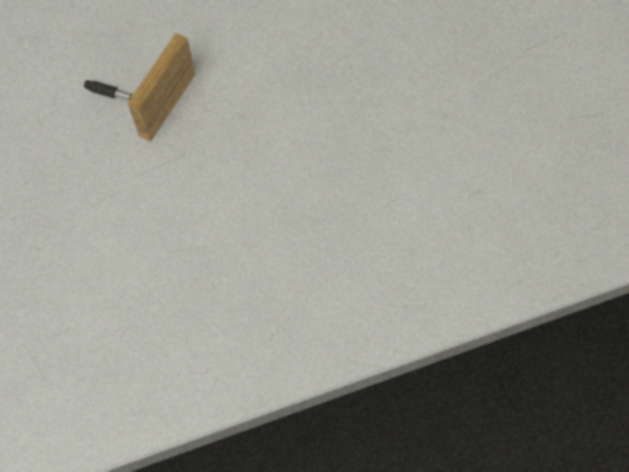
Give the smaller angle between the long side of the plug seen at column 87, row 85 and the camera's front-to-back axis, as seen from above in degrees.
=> About 70°
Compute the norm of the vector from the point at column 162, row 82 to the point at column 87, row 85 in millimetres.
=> About 76 millimetres
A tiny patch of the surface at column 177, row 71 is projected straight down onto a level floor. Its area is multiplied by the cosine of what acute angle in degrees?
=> About 90°
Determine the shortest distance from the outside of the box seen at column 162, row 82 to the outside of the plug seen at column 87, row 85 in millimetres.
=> About 4 millimetres
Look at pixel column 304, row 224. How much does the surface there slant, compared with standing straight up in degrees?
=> About 90°
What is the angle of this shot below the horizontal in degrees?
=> About 68°
